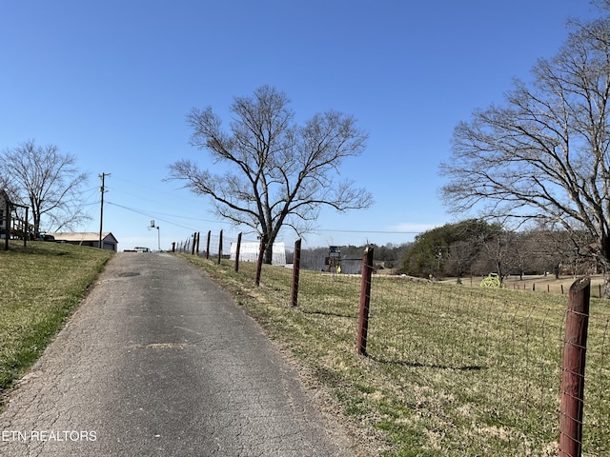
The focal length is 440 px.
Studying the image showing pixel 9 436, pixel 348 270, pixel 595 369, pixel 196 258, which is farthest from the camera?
pixel 348 270

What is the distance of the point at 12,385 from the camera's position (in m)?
4.39

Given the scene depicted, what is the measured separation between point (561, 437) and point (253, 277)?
1125cm

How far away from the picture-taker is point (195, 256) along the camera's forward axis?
21.8 meters

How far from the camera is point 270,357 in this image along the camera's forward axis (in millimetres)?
5590

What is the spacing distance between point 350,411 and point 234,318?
157 inches

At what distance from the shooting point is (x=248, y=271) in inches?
629

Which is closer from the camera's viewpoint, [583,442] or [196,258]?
[583,442]

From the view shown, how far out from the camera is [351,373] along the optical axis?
16.5ft

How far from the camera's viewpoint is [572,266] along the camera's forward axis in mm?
25516

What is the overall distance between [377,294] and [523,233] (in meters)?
18.9

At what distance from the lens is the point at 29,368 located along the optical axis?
4.88m

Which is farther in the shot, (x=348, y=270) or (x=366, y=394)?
(x=348, y=270)

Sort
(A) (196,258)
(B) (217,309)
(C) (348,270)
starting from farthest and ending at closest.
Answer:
(C) (348,270)
(A) (196,258)
(B) (217,309)

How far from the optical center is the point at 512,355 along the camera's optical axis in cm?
687

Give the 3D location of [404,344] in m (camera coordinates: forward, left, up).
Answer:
(6.88, -1.55, -1.80)

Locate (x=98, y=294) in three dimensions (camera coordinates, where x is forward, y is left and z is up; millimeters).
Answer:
(9500, 4438, -1425)

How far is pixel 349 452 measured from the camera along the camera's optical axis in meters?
3.34

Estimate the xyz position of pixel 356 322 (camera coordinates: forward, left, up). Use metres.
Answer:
(8.10, -0.95, -1.72)

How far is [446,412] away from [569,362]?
1379 millimetres

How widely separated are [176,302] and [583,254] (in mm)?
22264

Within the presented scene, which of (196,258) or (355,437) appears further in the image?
(196,258)

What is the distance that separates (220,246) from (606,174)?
60.5 feet
